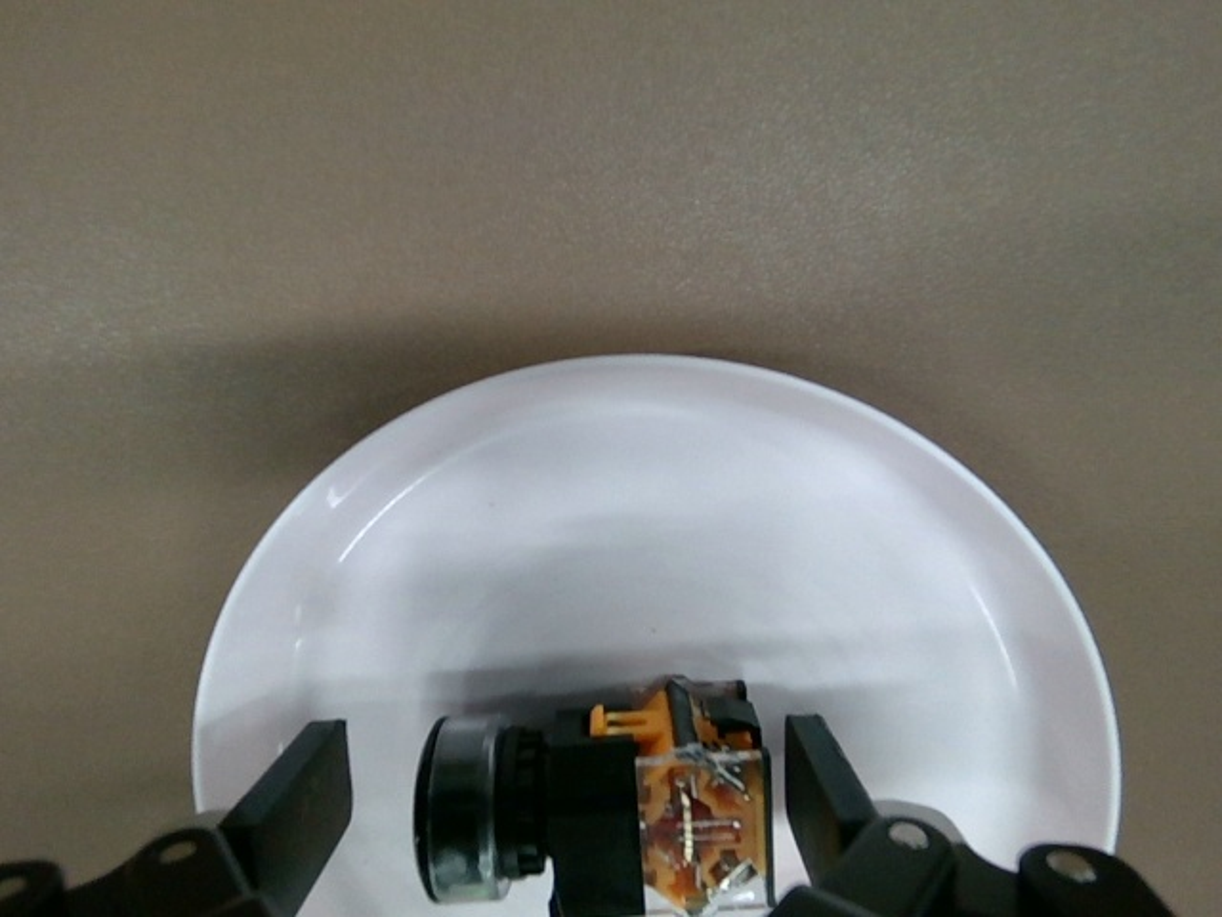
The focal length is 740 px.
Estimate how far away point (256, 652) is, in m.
0.16
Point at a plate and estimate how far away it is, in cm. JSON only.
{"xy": [575, 530], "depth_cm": 15.9}
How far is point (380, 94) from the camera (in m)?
0.14
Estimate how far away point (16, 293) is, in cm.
15.4
